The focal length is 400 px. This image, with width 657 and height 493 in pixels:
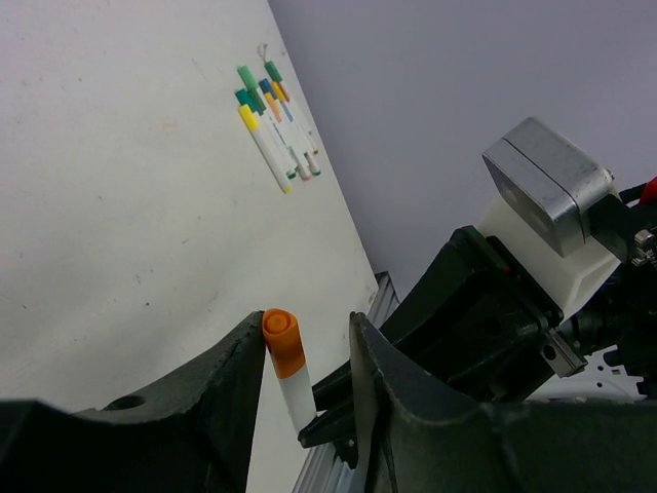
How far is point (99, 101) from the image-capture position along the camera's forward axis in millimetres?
308

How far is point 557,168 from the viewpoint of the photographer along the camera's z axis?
0.444 ft

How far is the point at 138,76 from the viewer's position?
1.149 feet

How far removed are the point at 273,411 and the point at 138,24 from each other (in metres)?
0.396

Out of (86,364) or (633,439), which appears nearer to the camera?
(633,439)

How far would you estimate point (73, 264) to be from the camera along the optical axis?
262 mm

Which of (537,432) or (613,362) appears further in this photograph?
(613,362)

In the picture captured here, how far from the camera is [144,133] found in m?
0.343

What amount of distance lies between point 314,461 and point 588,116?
0.618m

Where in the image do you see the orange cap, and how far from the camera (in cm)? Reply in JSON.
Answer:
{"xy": [281, 342], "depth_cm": 13.9}

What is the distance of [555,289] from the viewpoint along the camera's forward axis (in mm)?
165

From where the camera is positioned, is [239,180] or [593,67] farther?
[593,67]

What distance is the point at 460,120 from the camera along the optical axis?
659 millimetres

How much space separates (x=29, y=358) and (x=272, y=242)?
0.927ft

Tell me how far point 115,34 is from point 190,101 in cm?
8.5

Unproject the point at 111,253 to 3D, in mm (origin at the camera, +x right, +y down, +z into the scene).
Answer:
(-163, 3, 289)

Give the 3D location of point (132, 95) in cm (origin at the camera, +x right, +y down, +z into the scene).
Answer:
(-17.4, -13.3, 34.1)

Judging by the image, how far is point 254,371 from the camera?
113 mm
